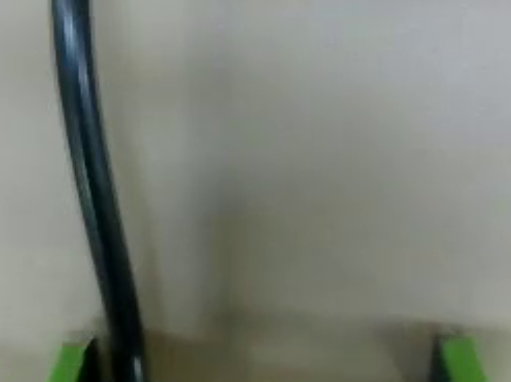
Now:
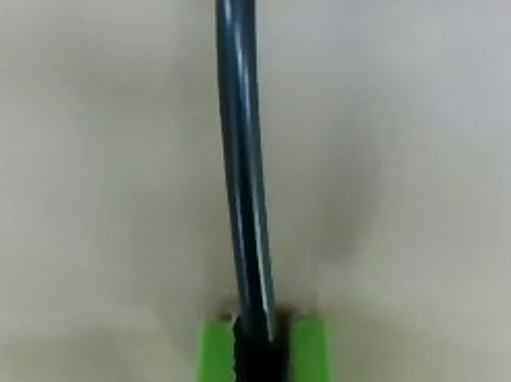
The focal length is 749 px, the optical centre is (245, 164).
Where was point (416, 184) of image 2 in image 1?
out of view
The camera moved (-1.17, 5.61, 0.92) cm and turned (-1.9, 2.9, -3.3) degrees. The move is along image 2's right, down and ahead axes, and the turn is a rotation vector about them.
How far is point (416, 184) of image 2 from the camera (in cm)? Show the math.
In image 1: out of view, so can't triangulate
Depth by eye ≈ 14.9 cm
